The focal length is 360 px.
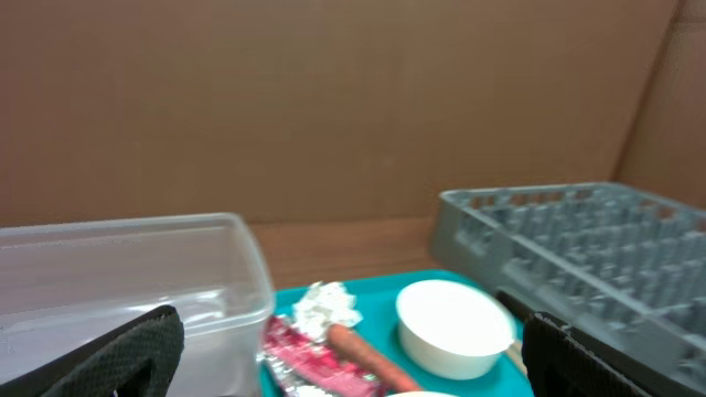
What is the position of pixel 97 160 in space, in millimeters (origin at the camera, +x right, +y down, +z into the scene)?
(-383, -58, 529)

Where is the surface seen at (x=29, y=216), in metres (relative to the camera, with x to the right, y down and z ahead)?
(-0.484, 0.026, 0.528)

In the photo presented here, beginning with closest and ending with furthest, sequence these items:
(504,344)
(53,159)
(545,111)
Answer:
(504,344) → (53,159) → (545,111)

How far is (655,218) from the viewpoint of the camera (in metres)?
0.704

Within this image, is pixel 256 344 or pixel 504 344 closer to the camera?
pixel 256 344

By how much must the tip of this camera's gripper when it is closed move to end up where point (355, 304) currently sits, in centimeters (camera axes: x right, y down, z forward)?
(0.3, 9.9, 35.7)

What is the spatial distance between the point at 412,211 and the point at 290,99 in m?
0.334

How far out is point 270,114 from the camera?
583 mm

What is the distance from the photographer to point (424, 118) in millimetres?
678

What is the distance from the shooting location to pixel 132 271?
1.262ft

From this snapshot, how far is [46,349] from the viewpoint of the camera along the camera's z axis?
0.333 meters

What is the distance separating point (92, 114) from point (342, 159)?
385 mm

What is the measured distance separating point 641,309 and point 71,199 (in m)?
0.736

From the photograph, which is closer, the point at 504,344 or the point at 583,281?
the point at 504,344

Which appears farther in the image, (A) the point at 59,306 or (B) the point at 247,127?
(B) the point at 247,127

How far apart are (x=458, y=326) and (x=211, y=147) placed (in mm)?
448

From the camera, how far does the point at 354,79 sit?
60.8 centimetres

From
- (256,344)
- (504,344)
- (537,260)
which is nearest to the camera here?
(256,344)

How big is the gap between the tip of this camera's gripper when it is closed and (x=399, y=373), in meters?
0.277

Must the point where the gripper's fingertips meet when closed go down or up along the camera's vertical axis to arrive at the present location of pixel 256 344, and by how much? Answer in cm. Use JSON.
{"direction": "down", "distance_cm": 7.9}

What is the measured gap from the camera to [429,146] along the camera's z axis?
70.4cm

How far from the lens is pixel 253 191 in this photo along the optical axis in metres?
0.621

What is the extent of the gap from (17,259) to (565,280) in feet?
1.844

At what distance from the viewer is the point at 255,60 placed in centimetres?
54.7

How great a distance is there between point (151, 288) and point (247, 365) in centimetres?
19.0

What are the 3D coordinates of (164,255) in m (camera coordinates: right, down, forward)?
(-0.208, 0.061, 0.393)

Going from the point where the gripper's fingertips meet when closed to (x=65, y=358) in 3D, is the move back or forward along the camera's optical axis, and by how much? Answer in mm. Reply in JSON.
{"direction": "back", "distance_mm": 31}
